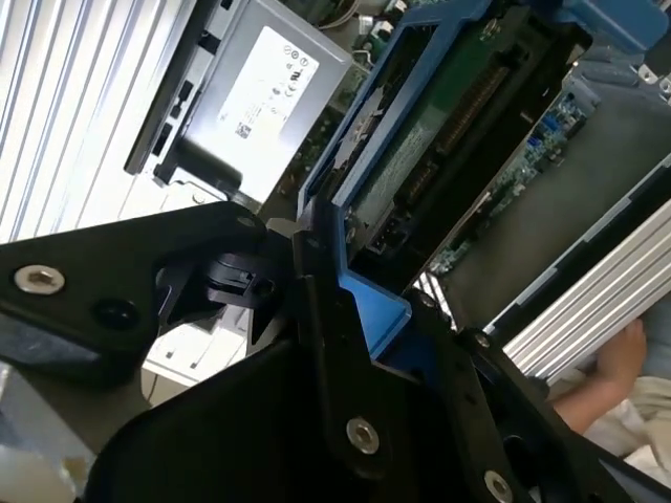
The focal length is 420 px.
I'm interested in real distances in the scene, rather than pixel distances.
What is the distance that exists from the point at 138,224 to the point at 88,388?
36 mm

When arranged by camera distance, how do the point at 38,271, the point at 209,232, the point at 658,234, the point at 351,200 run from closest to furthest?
the point at 38,271 < the point at 209,232 < the point at 351,200 < the point at 658,234

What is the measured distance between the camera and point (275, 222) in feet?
0.419

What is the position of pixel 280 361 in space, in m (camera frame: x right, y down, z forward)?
(-0.011, 0.021, 0.080)

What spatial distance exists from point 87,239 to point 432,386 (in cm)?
7.6

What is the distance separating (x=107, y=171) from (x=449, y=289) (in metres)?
0.427

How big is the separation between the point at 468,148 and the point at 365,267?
49 millimetres

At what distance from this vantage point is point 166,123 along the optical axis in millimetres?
291

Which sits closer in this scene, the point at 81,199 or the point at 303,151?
the point at 303,151

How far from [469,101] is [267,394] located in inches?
3.85

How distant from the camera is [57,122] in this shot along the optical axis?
45.1cm

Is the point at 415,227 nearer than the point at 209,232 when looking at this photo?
No

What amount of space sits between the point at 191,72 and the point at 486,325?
1.063ft

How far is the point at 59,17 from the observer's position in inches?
15.90

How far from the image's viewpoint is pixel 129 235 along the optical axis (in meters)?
0.084

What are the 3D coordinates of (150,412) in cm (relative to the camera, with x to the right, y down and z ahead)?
(-2.7, 2.4, 6.1)

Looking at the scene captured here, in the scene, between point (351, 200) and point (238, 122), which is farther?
point (238, 122)

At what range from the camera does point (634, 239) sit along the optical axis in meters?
0.529

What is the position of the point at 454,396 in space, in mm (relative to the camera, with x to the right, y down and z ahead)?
(24, 29, 83)

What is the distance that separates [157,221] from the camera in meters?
0.092

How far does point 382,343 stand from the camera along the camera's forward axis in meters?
0.123

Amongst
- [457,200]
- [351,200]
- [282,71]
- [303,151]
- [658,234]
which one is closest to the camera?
[457,200]

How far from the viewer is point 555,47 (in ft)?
0.367
